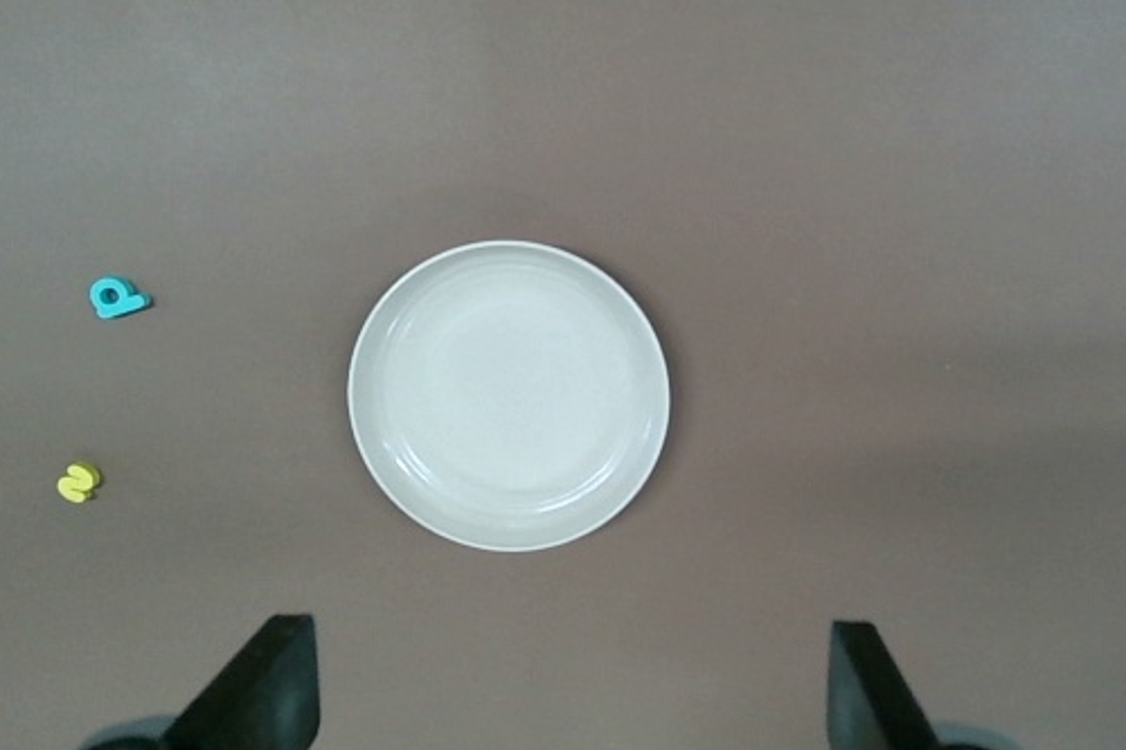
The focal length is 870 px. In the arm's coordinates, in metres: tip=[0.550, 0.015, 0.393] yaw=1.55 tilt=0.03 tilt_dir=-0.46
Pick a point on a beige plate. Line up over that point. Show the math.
Beige plate: at (510, 395)
Spot straight below the gripper: (623, 330)
Gap right in the picture: about -0.073 m
Gap up in the picture: about -0.043 m
Picture right, in the arm's axes = (cos(yaw), sin(yaw)) = (cos(1.55), sin(1.55)) = (0.021, 1.000)
Picture up, in the arm's axes = (-sin(yaw), cos(yaw)) = (-1.000, 0.021)
Move = gap right * picture right + gap up * picture up = -0.073 * (0.021, 1.000) + (-0.043) * (-1.000, 0.021) = (0.041, -0.074) m
Goal = tip + move = (0.550, 0.015) + (0.041, -0.074) = (0.591, -0.059) m
Distance to move = sqrt(0.041^2 + (-0.074)^2) = 0.085 m
Lined up before moving (within 0.02 m)? 0.085 >= 0.02, so no
